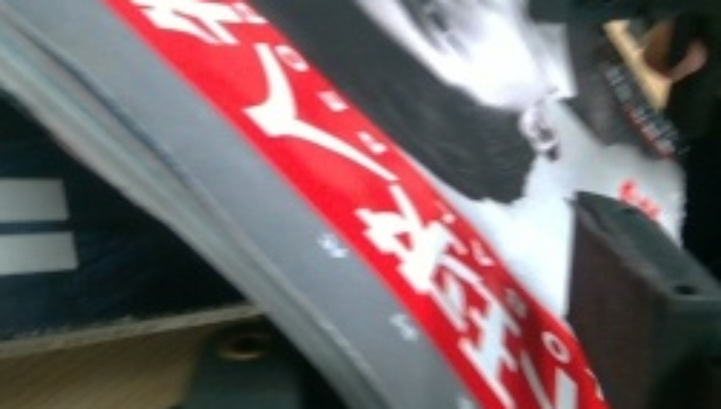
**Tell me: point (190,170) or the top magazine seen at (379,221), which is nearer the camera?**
point (190,170)

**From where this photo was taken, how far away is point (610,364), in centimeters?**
8.4

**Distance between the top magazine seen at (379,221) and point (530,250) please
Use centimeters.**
7.4

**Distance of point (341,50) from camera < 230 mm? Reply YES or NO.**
YES.

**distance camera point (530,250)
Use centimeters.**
15.7

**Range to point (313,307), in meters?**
0.072

